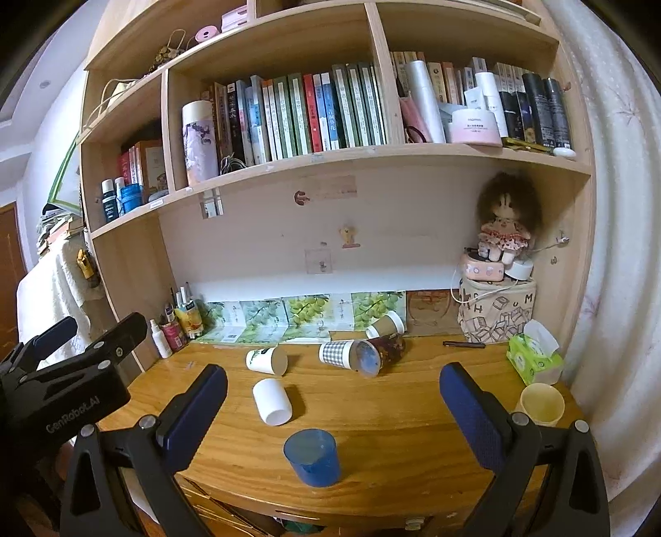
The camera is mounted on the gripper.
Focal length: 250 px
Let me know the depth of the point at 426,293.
Roughly 27.5 inches from the viewpoint.
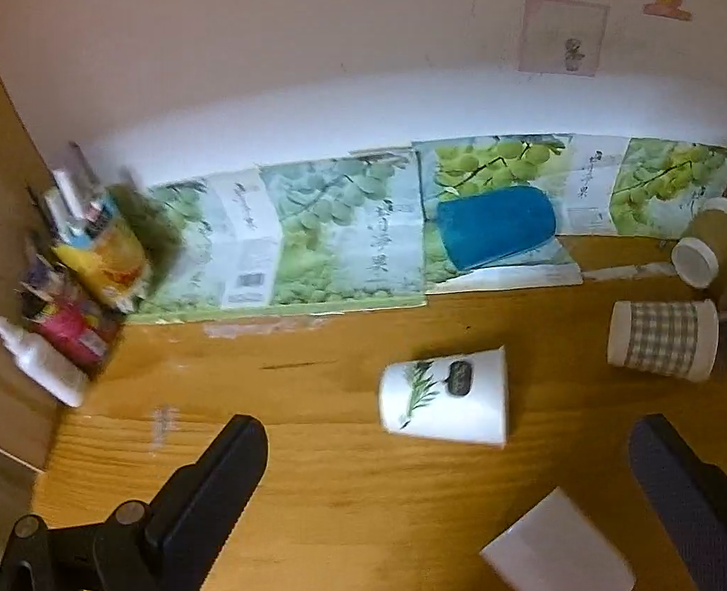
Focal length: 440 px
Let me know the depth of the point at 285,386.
Roughly 14.6 inches from the viewpoint.
